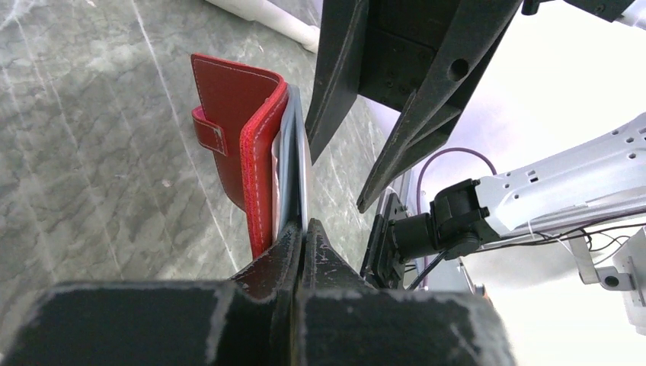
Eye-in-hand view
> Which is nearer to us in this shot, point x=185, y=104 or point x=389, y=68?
Should be point x=389, y=68.
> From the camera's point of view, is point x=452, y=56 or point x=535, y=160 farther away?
Point x=535, y=160 is farther.
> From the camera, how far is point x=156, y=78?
0.245 meters, roughly.
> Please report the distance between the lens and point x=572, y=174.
0.358 meters from the camera.
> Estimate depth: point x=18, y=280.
I'd say 0.145 meters.
